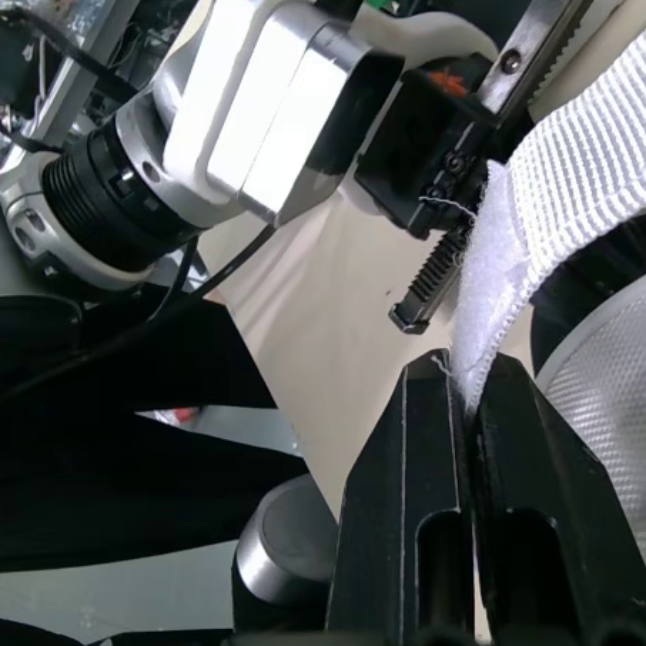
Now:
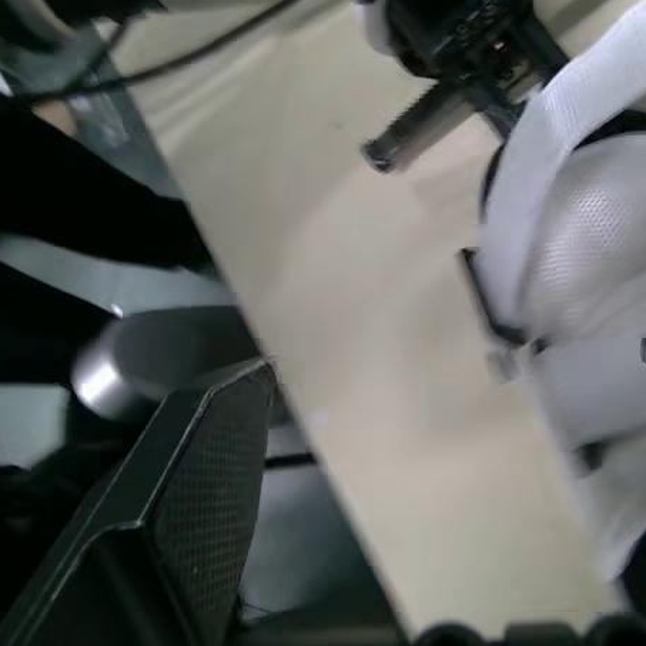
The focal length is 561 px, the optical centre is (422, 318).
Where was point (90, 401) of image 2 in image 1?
[250, 583]
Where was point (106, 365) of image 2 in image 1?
[258, 549]
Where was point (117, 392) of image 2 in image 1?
[272, 575]
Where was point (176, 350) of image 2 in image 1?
[317, 520]
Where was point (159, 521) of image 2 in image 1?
on the gripper
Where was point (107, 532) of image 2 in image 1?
on the gripper
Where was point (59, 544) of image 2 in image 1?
on the gripper
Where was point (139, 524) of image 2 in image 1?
on the gripper
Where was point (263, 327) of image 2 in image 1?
hidden
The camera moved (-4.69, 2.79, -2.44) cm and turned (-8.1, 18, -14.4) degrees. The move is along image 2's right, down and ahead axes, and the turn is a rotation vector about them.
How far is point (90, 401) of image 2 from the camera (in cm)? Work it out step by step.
Same point in image 1: (250, 583)
Lens distortion: small
Without the rotation = (250, 583) rotated by (8.1, -18, 14.4) degrees = (-16, 450)
Parallax in x = -16 - 90 = -106 px
Pixels from centre = -16 - 422 = -438 px
Depth = (focal length * move right - pixels from centre * move ahead) / parallax = (561 * (-4.69) - (-438) * (-2.44)) / (-106) = (-2631.09 - 1068.72) / (-106) = -3699.81 / (-106) = 34.9 cm
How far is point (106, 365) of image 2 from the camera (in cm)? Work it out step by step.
Same point in image 1: (258, 549)
Lens distortion: small
Without the rotation = (258, 549) rotated by (8.1, -18, 14.4) degrees = (1, 415)
Parallax in x = 1 - 106 = -105 px
Pixels from centre = 1 - 422 = -421 px
Depth = (focal length * move right - pixels from centre * move ahead) / parallax = (561 * (-4.69) - (-421) * (-2.44)) / (-105) = (-2631.09 - 1027.24) / (-105) = -3658.33 / (-105) = 34.8 cm
